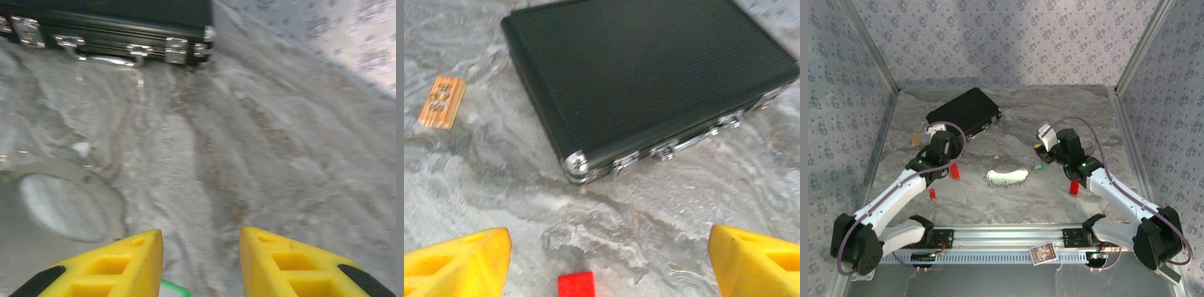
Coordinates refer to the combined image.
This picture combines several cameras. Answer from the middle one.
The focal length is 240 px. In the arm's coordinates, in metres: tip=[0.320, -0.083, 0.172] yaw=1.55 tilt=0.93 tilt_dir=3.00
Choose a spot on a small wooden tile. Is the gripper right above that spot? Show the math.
Small wooden tile: pixel (442, 102)
Spot straight below the gripper: (584, 260)
Error right in the image ≈ -0.163 m
Error up in the image ≈ 0.156 m
Image right, in the arm's axes = (cos(yaw), sin(yaw)) = (cos(1.55), sin(1.55)) = (0.021, 1.000)
Image up, in the arm's axes = (-sin(yaw), cos(yaw)) = (-1.000, 0.021)
Move = error right · image right + error up · image up = -0.163 · (0.021, 1.000) + 0.156 · (-1.000, 0.021) = (-0.159, -0.160) m
Goal = tip + move = (0.320, -0.083) + (-0.159, -0.160) = (0.161, -0.243) m
Length of the move = √((-0.159)² + (-0.160)²) = 0.226 m
Lined up (within 0.02 m)? 0.226 ≥ 0.02, so no
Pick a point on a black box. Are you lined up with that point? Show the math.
Black box: pixel (651, 80)
Spot straight below the gripper: (584, 260)
Error right in the image ≈ 0.058 m
Error up in the image ≈ 0.160 m
Image right, in the arm's axes = (cos(yaw), sin(yaw)) = (cos(1.55), sin(1.55)) = (0.021, 1.000)
Image up, in the arm's axes = (-sin(yaw), cos(yaw)) = (-1.000, 0.021)
Move = error right · image right + error up · image up = 0.058 · (0.021, 1.000) + 0.160 · (-1.000, 0.021) = (-0.159, 0.061) m
Goal = tip + move = (0.320, -0.083) + (-0.159, 0.061) = (0.161, -0.022) m
Length of the move = √((-0.159)² + 0.061²) = 0.170 m
Lined up (within 0.02 m)? 0.170 ≥ 0.02, so no
